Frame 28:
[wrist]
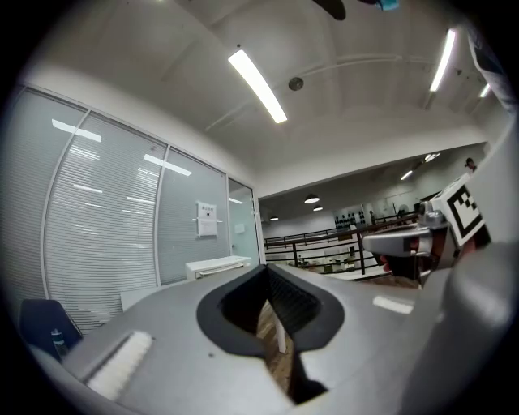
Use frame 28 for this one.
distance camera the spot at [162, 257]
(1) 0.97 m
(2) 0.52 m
1
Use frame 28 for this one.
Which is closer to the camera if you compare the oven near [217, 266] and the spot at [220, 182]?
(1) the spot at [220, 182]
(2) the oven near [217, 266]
2
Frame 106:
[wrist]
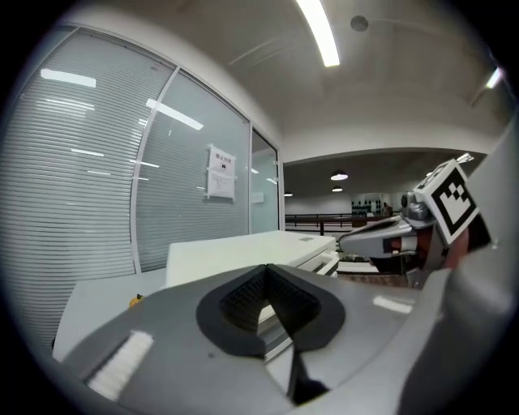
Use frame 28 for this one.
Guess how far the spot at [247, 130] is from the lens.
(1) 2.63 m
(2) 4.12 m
1
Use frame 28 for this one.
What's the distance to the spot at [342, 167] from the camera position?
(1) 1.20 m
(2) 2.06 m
2
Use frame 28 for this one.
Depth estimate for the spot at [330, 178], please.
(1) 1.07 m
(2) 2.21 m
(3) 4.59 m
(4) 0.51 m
2
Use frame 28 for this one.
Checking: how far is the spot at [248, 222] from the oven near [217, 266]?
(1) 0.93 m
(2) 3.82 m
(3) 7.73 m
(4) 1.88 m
4
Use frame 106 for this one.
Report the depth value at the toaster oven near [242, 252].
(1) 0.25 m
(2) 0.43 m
1
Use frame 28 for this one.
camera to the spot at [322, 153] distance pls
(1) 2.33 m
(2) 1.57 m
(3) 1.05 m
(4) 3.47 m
1
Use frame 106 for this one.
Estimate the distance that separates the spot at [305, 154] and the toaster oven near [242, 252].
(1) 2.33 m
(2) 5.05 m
1
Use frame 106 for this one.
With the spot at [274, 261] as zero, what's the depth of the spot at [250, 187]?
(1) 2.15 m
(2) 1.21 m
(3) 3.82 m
2
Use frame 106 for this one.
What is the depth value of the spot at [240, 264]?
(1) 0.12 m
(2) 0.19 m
2
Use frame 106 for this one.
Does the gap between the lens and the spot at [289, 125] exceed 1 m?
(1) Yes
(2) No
1
